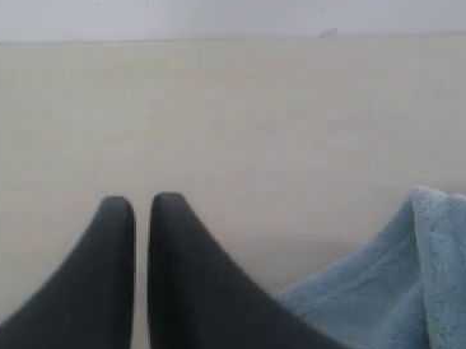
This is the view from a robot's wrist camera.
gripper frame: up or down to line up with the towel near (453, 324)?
down
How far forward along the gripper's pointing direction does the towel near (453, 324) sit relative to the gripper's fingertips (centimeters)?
18.3
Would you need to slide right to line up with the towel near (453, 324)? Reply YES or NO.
YES
